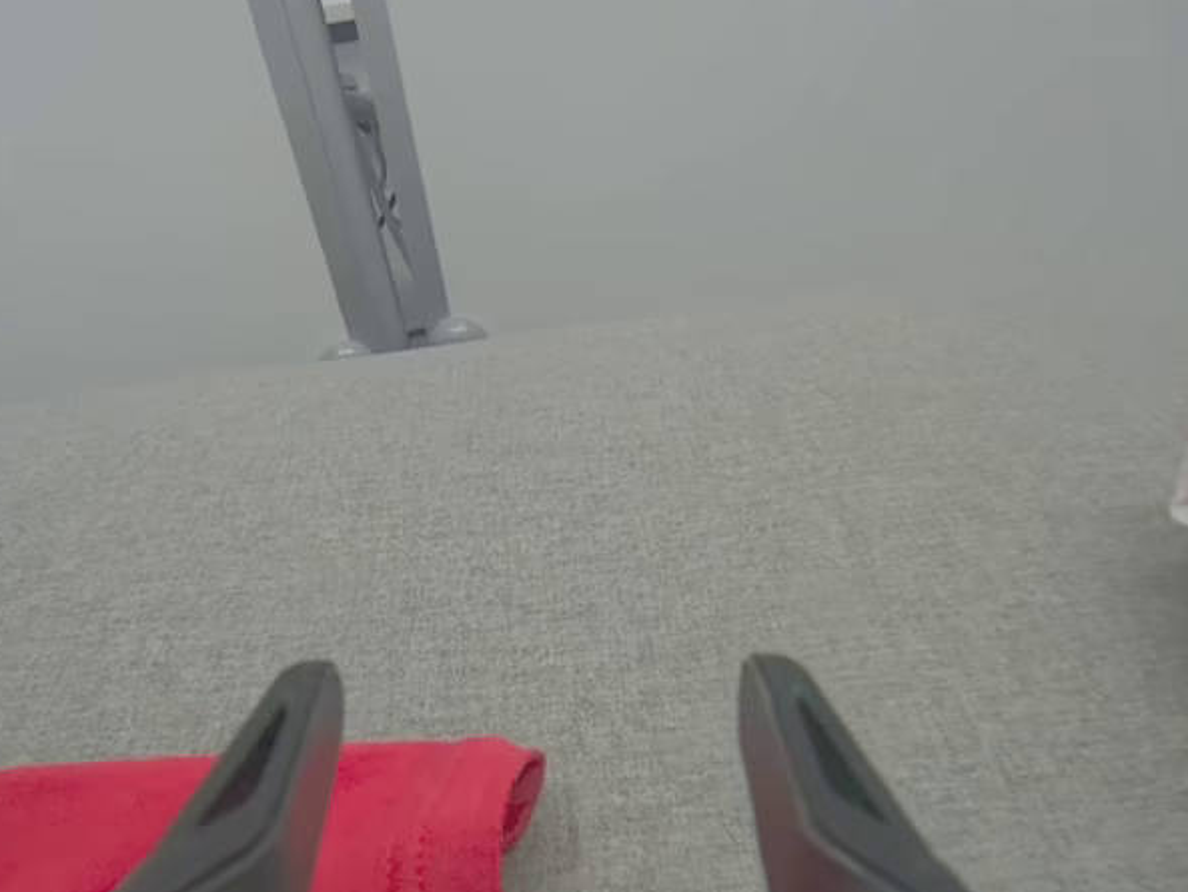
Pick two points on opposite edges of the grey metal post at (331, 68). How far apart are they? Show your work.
Physical size ≈ 7.2 cm
Edge pixels: (270, 84), (396, 52)
Size in pixels = √((396 − 270)² + (84 − 52)²) = 130 px
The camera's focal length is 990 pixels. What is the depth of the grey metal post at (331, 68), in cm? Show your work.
Distance = focal length × physical size / size in pixels = 990 × 7.2 / 130 = 54.8 cm
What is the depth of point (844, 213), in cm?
58.8
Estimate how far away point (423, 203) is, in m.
0.59
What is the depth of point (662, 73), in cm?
54.3
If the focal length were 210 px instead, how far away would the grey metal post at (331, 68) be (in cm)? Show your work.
Distance = focal length × physical size / size in pixels = 210 × 7.2 / 130 = 11.6 cm
